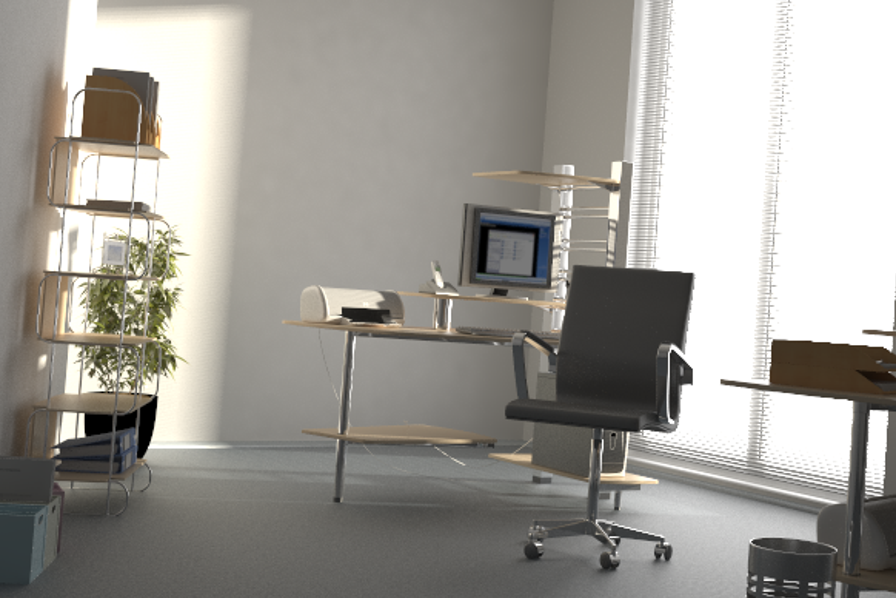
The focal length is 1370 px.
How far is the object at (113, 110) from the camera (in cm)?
529.0
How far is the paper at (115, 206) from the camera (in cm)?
543.7
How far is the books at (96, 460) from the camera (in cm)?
529.3
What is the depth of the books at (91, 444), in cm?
529.4
